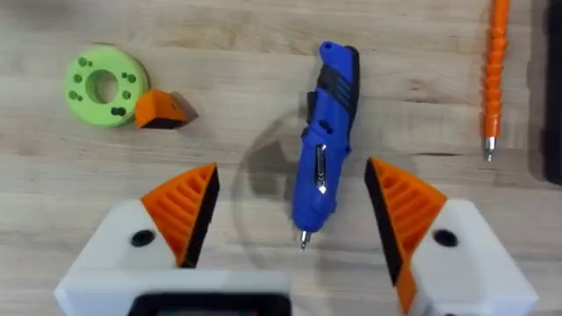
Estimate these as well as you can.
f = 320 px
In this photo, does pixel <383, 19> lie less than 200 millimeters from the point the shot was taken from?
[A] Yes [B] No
B

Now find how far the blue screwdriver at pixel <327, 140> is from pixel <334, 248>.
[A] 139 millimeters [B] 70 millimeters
A

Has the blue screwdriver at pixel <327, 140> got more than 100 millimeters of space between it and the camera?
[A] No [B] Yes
B

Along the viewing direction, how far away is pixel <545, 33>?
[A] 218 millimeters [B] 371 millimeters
B

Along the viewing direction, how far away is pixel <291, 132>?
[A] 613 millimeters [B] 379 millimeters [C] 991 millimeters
B

